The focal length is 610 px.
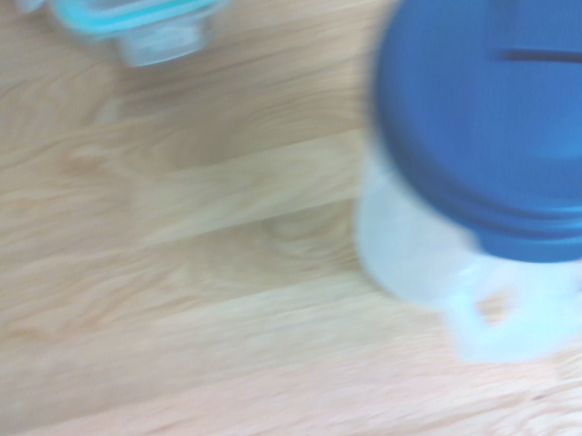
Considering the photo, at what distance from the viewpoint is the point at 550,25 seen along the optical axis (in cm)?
22.4

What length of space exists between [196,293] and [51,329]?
96 millimetres

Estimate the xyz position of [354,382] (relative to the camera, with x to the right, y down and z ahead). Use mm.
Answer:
(41, 105, 392)

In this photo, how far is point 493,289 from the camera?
40.9cm

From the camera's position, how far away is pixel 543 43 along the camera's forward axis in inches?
8.76

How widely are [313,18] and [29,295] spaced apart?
0.284 meters

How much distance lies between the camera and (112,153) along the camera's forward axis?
1.447 feet

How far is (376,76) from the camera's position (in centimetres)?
23.2

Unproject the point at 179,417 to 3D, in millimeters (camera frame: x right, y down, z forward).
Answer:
(-70, 124, 387)

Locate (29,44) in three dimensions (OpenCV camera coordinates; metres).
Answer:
(-0.196, -0.131, 0.469)

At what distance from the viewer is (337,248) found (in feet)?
1.371

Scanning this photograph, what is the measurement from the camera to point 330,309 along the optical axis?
40.6 cm

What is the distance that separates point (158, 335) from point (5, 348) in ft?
0.323

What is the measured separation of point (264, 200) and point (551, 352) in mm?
212

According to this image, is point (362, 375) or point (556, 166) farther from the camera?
point (362, 375)

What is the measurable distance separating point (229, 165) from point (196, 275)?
82mm

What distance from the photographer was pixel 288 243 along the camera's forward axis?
1.375 ft

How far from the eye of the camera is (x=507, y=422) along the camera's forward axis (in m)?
0.384

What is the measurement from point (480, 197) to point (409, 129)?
3.4 cm

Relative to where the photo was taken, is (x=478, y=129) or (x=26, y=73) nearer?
(x=478, y=129)

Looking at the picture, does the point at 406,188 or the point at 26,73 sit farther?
the point at 26,73
